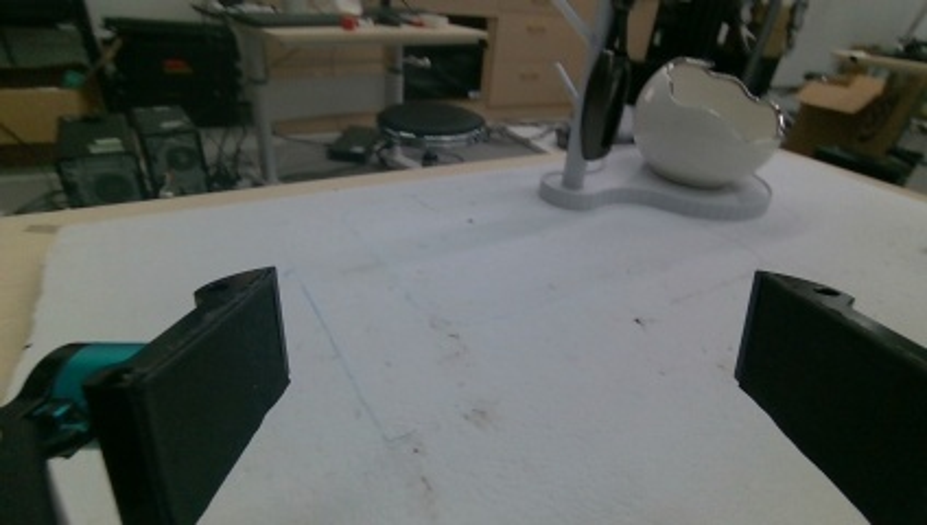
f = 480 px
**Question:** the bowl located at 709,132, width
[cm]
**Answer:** 12.9 centimetres.

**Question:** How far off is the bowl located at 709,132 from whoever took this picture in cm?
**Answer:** 41.2 centimetres.

